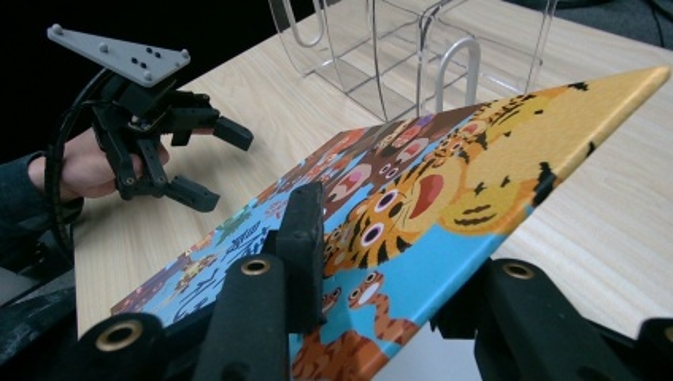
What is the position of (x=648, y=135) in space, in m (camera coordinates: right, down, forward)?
(0.257, -0.045, 0.281)

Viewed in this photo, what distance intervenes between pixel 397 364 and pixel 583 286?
5.22 inches

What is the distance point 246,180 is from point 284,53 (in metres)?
0.238

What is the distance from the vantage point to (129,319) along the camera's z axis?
2.50 inches

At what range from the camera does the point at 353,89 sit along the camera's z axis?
1.329 feet

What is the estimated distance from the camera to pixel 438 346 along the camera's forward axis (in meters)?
0.221

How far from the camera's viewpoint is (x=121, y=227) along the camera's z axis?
36.5cm

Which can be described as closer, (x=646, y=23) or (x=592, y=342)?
(x=592, y=342)

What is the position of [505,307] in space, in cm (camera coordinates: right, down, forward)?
(3.2, 2.2, 6.5)

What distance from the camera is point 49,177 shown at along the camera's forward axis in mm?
295

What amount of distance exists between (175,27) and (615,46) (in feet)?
2.527

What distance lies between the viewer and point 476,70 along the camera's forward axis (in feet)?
0.786

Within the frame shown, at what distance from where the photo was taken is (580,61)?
35.0cm

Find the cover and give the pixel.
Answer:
(445, 197)

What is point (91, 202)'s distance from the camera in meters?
0.402

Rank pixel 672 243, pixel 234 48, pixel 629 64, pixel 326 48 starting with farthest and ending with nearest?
pixel 234 48, pixel 326 48, pixel 629 64, pixel 672 243

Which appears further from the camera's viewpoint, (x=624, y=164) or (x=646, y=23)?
(x=646, y=23)

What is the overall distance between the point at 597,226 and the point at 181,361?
0.925 feet
